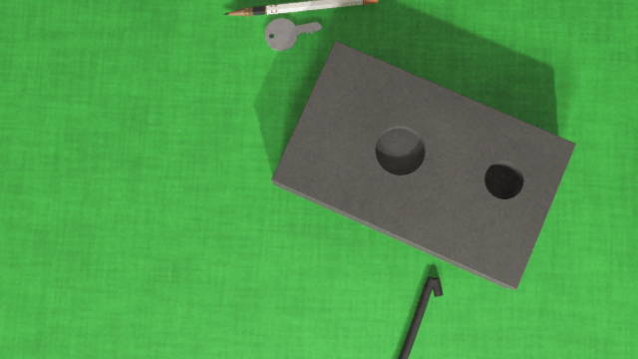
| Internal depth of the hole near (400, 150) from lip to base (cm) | 0.8 |
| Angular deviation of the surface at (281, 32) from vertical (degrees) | 90 |
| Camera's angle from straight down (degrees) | 7 |
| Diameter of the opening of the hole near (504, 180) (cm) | 2.7 |
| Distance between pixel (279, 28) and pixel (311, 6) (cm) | 3.0 |
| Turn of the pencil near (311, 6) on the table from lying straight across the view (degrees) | 6 |
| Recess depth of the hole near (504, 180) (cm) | 1.9 |
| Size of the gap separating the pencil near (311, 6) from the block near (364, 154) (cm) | 3.7 |
